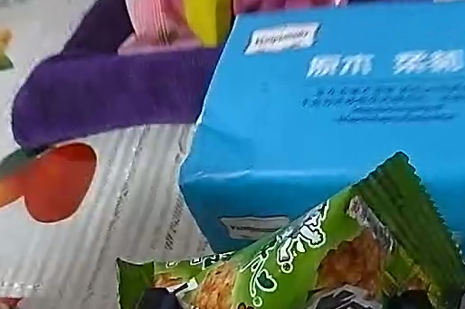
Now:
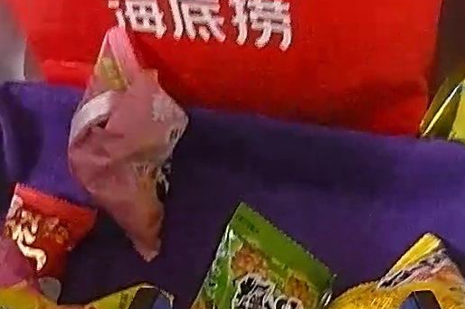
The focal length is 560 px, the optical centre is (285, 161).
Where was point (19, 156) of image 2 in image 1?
out of view
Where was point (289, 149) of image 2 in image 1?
out of view
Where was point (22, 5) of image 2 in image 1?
out of view
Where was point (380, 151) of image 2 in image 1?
out of view
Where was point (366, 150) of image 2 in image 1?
out of view
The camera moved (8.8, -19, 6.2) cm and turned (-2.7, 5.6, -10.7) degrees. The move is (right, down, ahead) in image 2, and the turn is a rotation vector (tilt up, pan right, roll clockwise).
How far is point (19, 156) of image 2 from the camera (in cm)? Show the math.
Same point in image 1: out of view, so can't triangulate
Depth ≈ 30.4 cm
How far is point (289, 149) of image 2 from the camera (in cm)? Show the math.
Same point in image 1: out of view, so can't triangulate
Depth ≈ 27.9 cm
